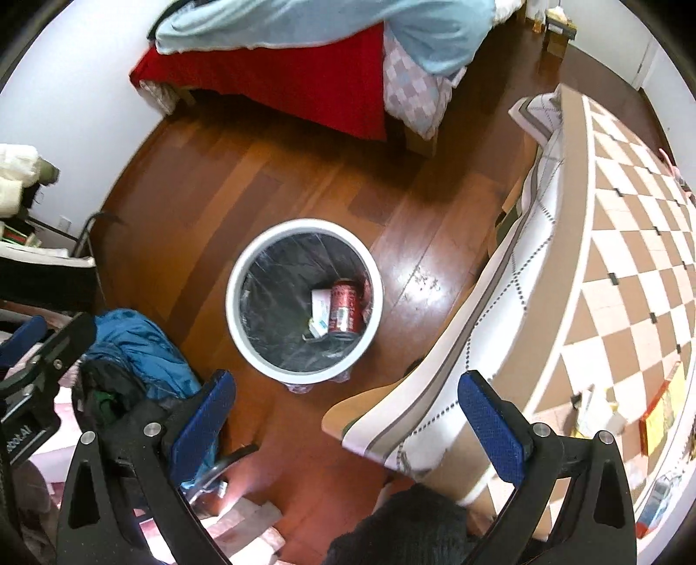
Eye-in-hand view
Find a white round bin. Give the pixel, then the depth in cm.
<237, 278>, 41.6 centimeters
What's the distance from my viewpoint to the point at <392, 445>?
Roughly 19.1 centimeters from the viewpoint.
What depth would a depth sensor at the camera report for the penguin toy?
I don't see a penguin toy.
